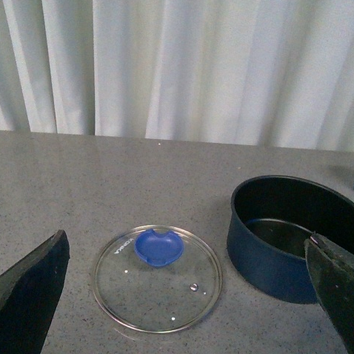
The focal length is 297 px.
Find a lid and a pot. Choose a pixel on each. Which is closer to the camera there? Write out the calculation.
Lid: at (155, 276), depth ≈ 38.3 cm
Pot: at (298, 235), depth ≈ 45.5 cm
Comparison: 38.3 < 45.5
Closer: lid
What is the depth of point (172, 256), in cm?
35.2
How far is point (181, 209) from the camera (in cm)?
50.9
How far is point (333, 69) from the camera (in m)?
0.61
